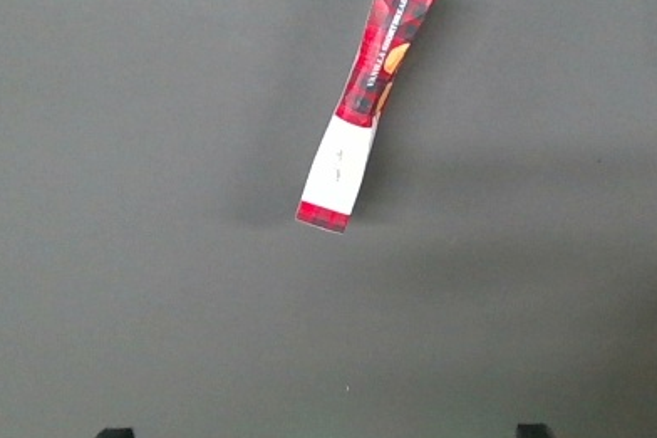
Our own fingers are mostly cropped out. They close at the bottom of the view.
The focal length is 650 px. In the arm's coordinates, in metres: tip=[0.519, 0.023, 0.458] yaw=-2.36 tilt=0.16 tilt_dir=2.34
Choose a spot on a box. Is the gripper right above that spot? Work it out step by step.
Box: pixel (366, 96)
Spot straight below the gripper: (353, 125)
Gap right in the picture ≈ 0.011 m
Gap up in the picture ≈ 0.026 m
Picture right, in the arm's axes = (cos(yaw), sin(yaw)) = (cos(-2.36), sin(-2.36)) = (-0.710, -0.704)
Picture up, in the arm's axes = (-sin(yaw), cos(yaw)) = (0.704, -0.710)
Move = gap right * picture right + gap up * picture up = 0.011 * (-0.710, -0.704) + 0.026 * (0.704, -0.710) = (0.010, -0.026) m
Target = tip + move = (0.519, 0.023) + (0.010, -0.026) = (0.529, -0.003) m
Distance to move = sqrt(0.010^2 + (-0.026)^2) = 0.028 m
Lined up (within 0.02 m)? 0.028 >= 0.02, so no
